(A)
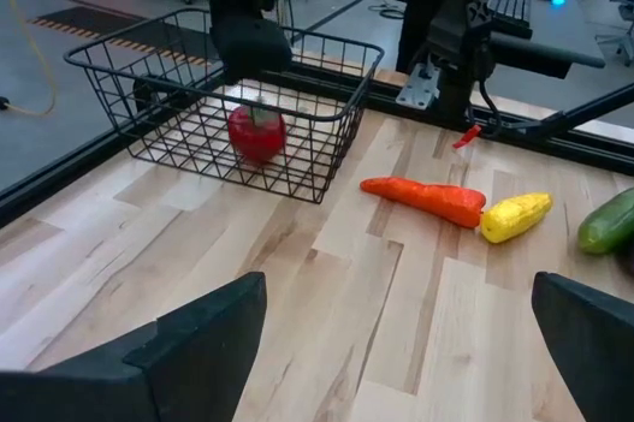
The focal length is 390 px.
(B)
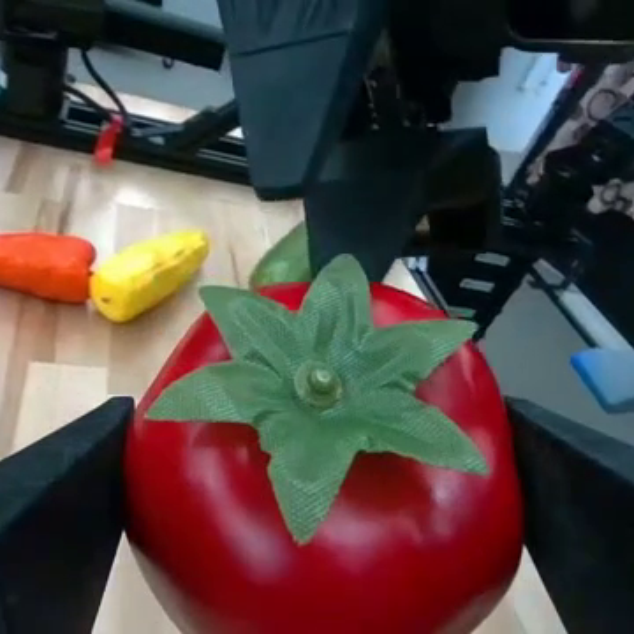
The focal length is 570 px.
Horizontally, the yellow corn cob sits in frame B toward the left.
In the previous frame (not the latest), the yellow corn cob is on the right.
